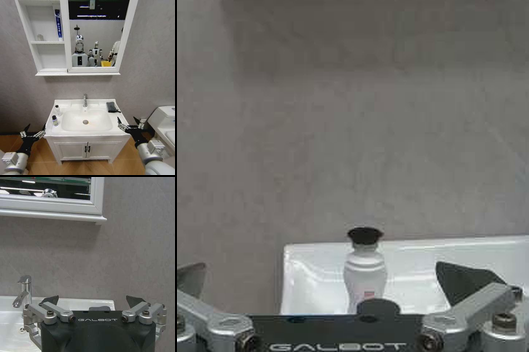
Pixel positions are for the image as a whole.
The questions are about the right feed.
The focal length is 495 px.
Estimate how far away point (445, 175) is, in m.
0.695
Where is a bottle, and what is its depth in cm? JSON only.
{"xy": [366, 271], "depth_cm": 47.7}
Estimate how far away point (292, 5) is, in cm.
66.4
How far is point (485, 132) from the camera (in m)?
0.686
